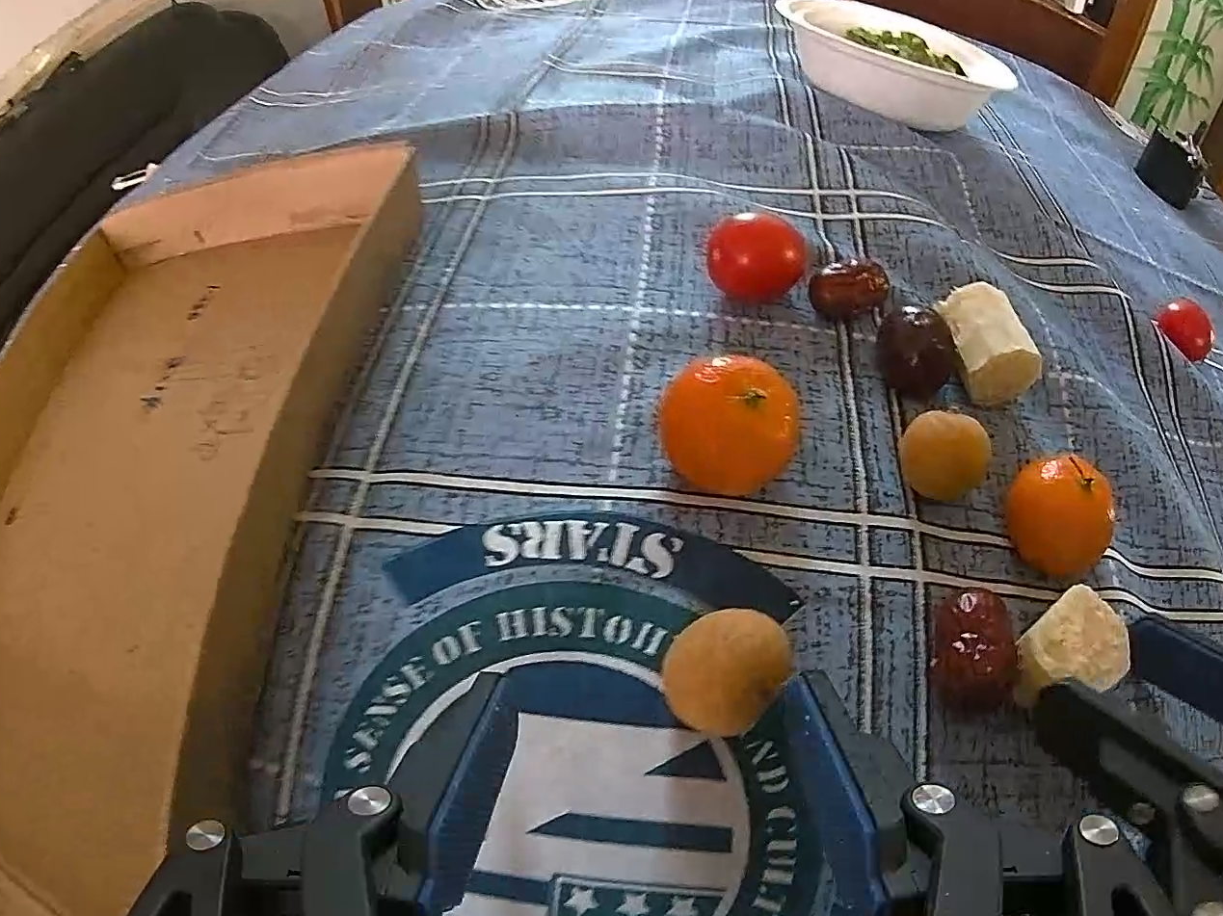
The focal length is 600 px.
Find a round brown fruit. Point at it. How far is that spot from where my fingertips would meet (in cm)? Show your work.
Where the fingertips would meet: at (648, 685), depth ≈ 13.1 cm
Round brown fruit: at (730, 662), depth ≈ 11.7 cm
Ahead = object depth - fingertip depth = 11.7 - 13.1 = -1.4 cm
Right of the fingertips ≈ 1.6 cm
Down from the fingertips ≈ -0.8 cm
Total distance = √(ahead² + right² + down²) = √((-1.4)² + 1.6² + (-0.8)²) = 2.3 cm
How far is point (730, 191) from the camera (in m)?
0.218
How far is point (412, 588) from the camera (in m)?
0.144
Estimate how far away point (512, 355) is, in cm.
17.7
